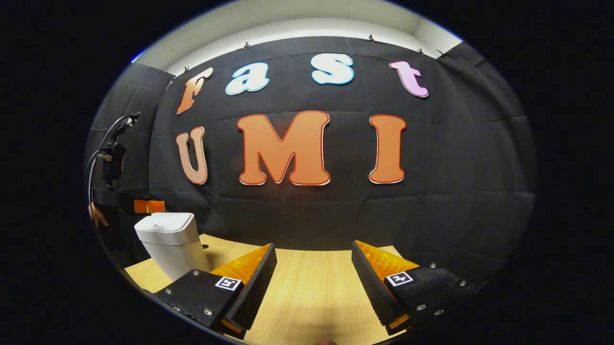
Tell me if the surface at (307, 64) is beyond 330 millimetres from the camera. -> Yes.
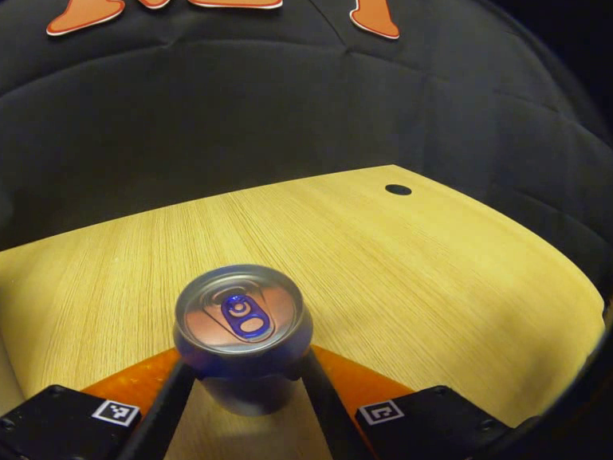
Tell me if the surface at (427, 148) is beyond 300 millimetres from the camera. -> Yes.
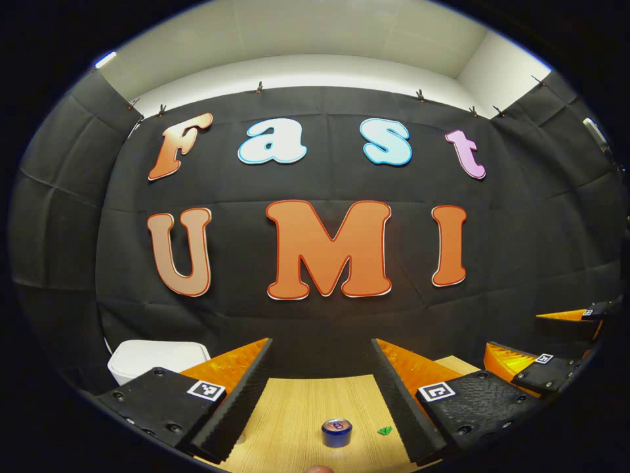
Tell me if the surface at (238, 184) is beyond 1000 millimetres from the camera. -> No.
